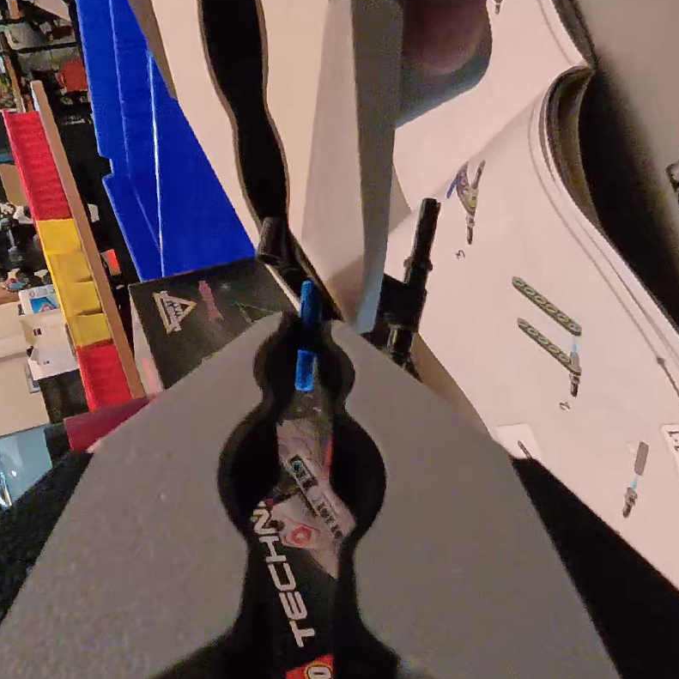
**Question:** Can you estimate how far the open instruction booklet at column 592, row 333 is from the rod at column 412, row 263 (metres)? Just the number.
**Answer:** 0.110

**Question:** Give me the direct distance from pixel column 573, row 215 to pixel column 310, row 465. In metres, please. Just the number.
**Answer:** 0.190

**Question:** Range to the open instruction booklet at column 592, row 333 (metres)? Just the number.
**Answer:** 0.251

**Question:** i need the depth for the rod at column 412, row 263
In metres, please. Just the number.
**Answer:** 0.170

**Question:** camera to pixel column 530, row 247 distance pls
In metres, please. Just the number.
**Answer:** 0.249

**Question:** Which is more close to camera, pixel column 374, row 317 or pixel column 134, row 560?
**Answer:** pixel column 134, row 560

